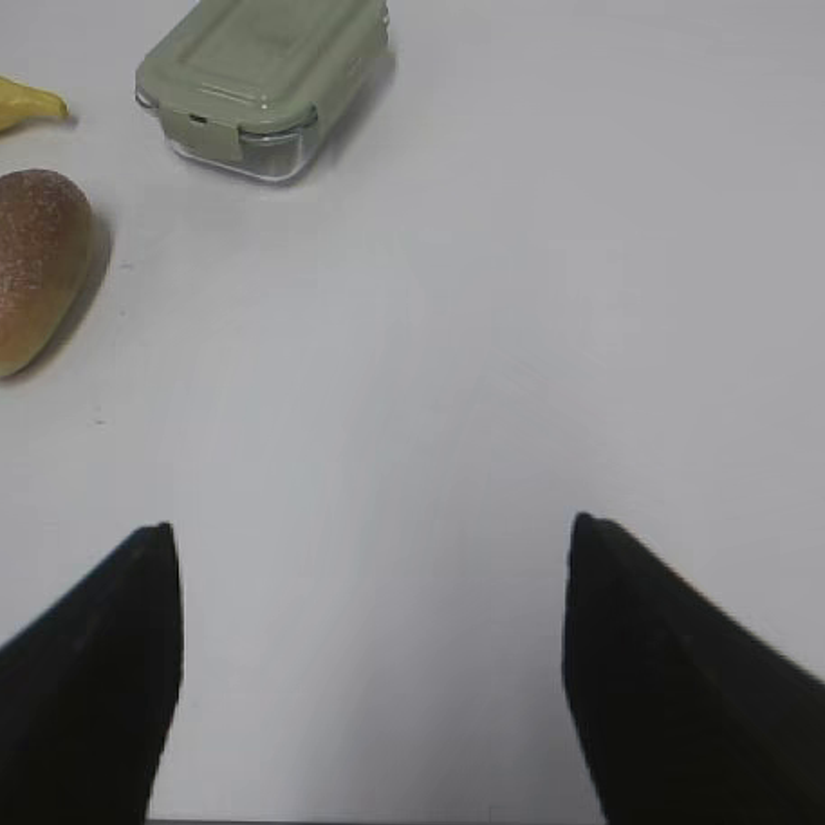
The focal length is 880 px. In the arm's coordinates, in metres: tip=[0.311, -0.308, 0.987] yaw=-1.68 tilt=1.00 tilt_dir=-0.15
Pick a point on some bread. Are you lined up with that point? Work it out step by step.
Bread: at (8, 257)
Where the gripper would land, going straight down: (324, 823)
Offset right in the picture: about -0.140 m
Offset up in the picture: about 0.220 m
Picture right, in the arm's axes = (cos(yaw), sin(yaw)) = (cos(-1.68), sin(-1.68)) = (-0.109, -0.994)
Picture up, in the arm's axes = (-sin(yaw), cos(yaw)) = (0.994, -0.109)
Move = offset right * picture right + offset up * picture up = -0.140 * (-0.109, -0.994) + 0.220 * (0.994, -0.109) = (0.234, 0.115) m
New position = tip + move = (0.311, -0.308) + (0.234, 0.115) = (0.545, -0.193) m
Distance to move = sqrt(0.234^2 + 0.115^2) = 0.261 m
Lined up (within 0.02 m)? 0.261 >= 0.02, so no
